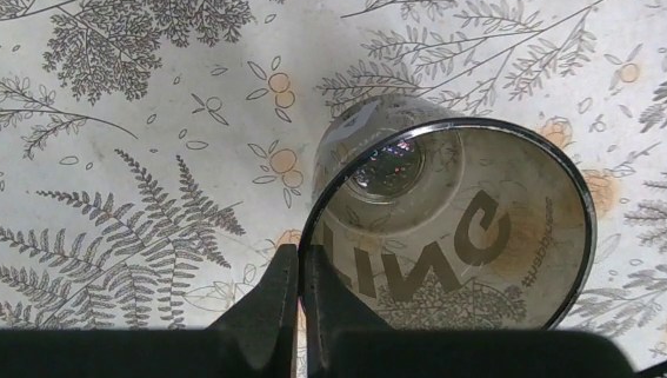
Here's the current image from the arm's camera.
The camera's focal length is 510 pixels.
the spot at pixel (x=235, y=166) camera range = 24 centimetres.
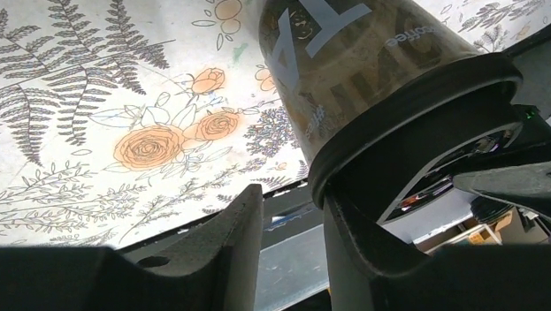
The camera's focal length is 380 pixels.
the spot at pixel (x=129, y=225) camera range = 29 centimetres.
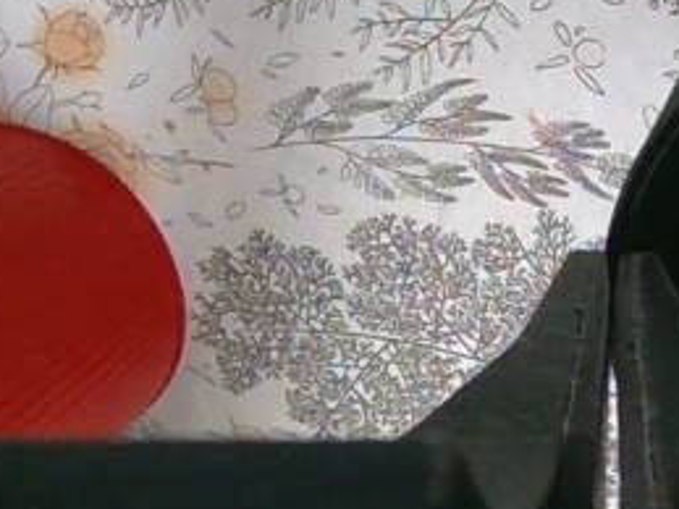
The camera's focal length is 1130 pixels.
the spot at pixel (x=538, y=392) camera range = 10 centimetres.
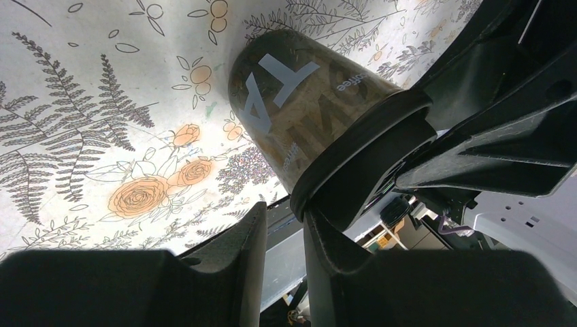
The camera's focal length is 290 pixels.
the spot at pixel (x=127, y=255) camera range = 3 centimetres.
